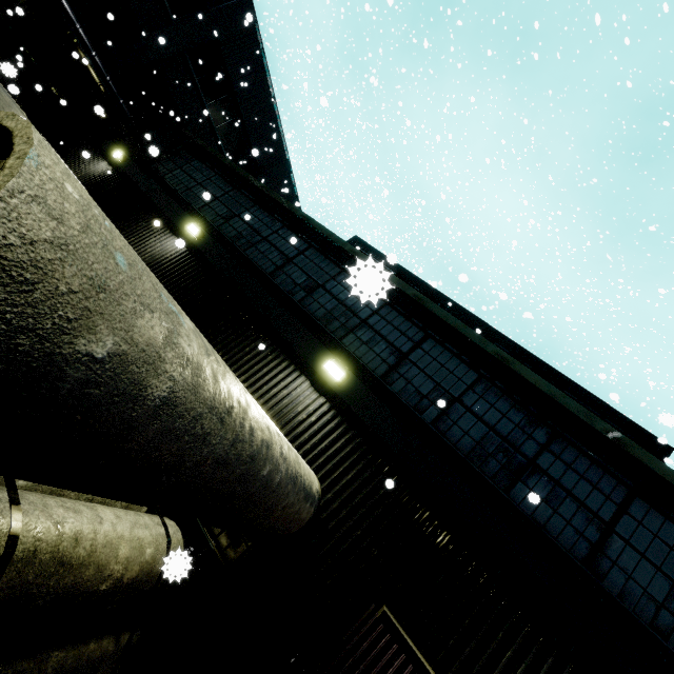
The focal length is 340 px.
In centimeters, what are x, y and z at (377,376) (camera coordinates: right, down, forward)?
(76, 74, 636)

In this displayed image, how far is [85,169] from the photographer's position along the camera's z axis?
39.4 ft

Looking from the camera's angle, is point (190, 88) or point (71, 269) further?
point (190, 88)

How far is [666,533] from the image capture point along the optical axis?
466cm

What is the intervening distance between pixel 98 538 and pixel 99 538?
0.05ft

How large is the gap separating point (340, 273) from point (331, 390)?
3.08m

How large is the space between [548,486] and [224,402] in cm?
531

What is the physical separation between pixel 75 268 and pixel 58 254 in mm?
63

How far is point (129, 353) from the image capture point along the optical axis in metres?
1.29

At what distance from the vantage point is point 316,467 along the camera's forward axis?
5.53m

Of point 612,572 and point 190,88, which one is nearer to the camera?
point 612,572

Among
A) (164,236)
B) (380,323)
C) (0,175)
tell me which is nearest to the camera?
(0,175)

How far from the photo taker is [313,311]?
7.50m

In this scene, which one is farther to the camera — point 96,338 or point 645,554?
point 645,554

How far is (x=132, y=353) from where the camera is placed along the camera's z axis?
1.31m

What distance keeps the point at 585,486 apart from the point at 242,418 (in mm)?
5447

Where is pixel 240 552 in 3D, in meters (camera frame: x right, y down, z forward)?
(-1.46, 3.27, 5.11)

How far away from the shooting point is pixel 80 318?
109cm

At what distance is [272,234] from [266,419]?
23.5ft

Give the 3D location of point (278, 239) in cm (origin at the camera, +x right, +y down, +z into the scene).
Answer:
(-155, -259, 896)

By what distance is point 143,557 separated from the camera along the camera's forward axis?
4.08 meters

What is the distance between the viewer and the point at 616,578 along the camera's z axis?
4.46m

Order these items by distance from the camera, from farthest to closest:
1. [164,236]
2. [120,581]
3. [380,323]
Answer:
[164,236] > [380,323] > [120,581]
